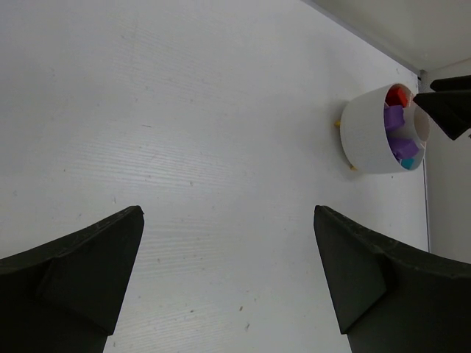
Right or left: which way to slide the gripper toward the purple lego at column 394, row 120?
Answer:
right
Moving forward 20 centimeters along where it's aimed, does the hand stay short of the purple lego at column 394, row 120?
Answer:
yes
